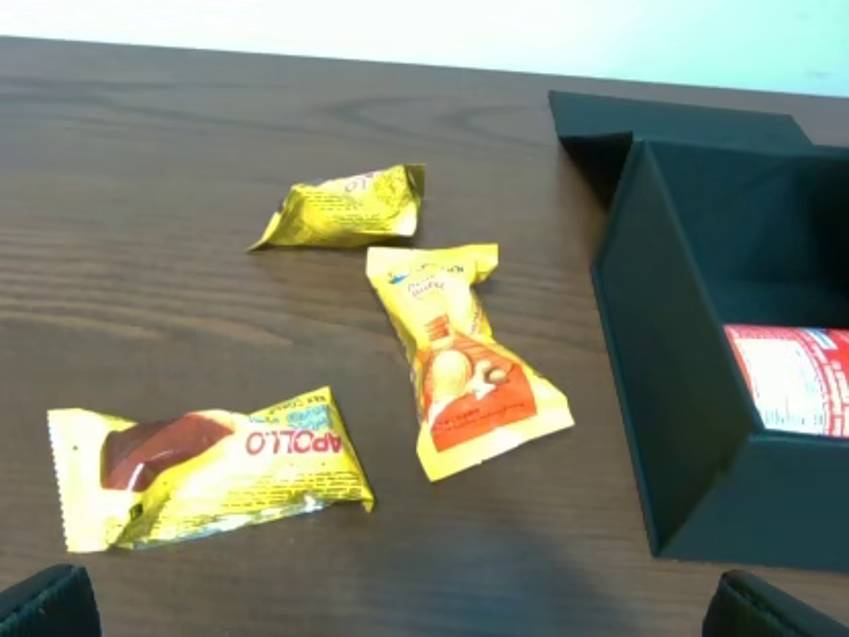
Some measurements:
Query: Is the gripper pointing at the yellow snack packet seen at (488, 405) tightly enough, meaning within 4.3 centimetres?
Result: no
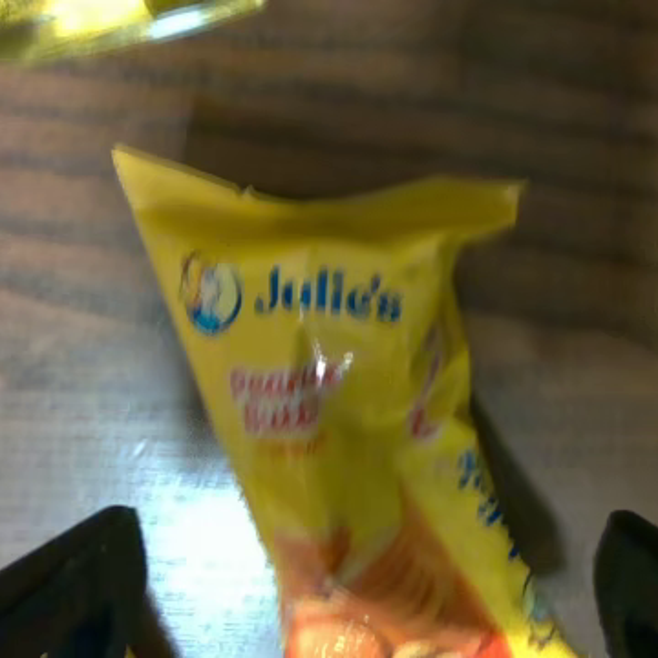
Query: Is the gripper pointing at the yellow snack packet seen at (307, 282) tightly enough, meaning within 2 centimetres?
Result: no
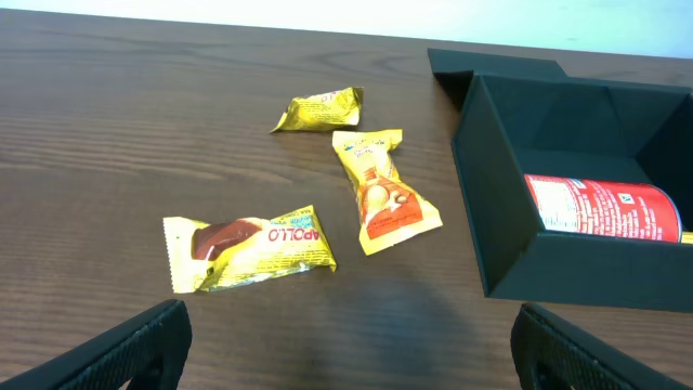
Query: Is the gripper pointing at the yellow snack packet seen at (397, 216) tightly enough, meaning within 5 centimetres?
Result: no
